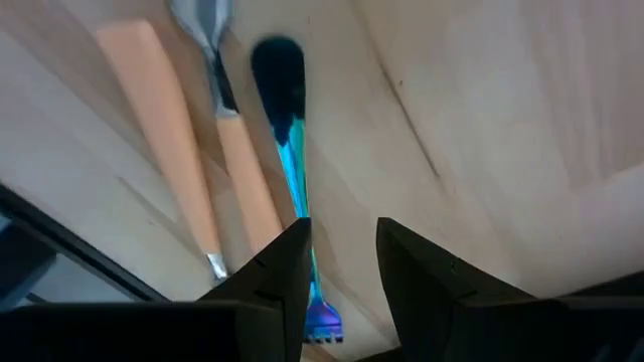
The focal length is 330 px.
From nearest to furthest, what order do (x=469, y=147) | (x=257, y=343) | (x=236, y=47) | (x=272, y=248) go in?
(x=257, y=343) → (x=272, y=248) → (x=236, y=47) → (x=469, y=147)

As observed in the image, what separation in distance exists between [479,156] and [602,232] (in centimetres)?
8.9

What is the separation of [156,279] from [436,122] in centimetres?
18.2

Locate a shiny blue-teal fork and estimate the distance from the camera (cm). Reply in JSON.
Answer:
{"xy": [290, 160], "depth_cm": 14.0}

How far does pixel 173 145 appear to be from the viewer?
14.0 cm

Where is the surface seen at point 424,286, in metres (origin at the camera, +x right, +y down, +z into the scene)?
(0.022, 0.023, 0.072)

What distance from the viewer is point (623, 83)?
12.8 centimetres

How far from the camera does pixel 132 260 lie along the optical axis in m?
0.191

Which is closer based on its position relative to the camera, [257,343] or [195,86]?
[257,343]

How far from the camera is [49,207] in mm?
169

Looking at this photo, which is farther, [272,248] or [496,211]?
[496,211]

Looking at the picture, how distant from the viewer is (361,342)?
23.3 centimetres

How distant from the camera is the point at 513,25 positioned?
11.7 centimetres

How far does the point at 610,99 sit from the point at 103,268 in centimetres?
26.7

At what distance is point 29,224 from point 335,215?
0.161 metres

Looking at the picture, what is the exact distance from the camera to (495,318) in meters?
0.048

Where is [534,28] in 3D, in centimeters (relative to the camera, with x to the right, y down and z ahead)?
(7.7, -5.5, 11.8)

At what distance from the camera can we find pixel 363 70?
0.127 m
